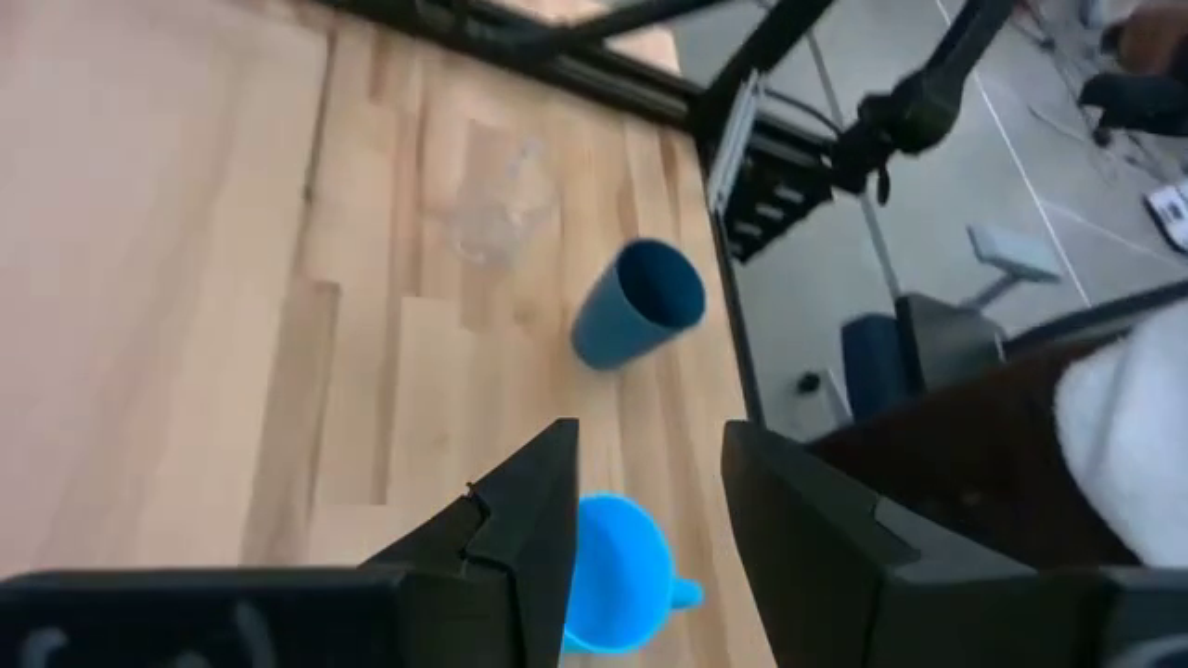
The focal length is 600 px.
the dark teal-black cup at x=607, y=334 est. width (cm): 6.5
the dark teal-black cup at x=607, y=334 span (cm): 11.6
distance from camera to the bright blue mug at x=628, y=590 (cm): 37.8
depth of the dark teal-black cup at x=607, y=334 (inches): 18.2
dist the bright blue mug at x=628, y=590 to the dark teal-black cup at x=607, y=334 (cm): 18.3
